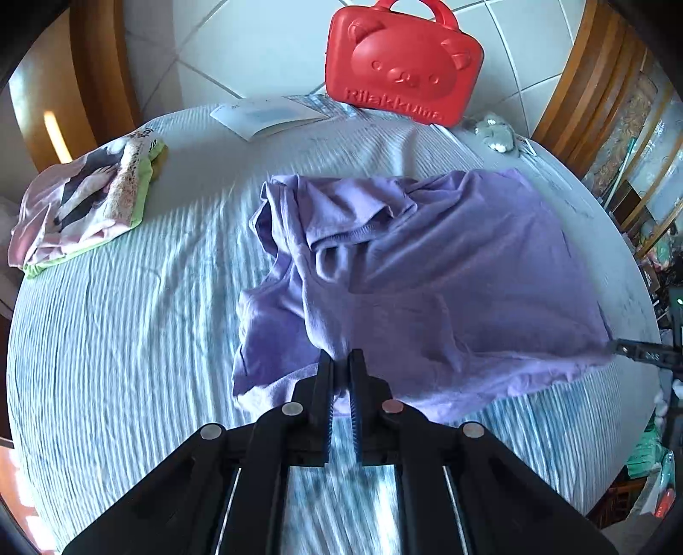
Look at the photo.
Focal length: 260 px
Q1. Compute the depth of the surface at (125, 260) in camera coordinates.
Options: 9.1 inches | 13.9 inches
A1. 9.1 inches

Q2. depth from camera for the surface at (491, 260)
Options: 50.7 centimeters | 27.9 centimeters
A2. 27.9 centimeters

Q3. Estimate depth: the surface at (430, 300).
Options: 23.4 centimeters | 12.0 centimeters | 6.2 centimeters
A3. 23.4 centimeters

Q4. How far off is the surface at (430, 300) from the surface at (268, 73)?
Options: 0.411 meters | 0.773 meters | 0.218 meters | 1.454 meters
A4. 0.773 meters

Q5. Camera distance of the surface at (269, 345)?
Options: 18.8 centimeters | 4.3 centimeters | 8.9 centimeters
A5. 18.8 centimeters

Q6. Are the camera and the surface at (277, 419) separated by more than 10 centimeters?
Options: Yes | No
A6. No

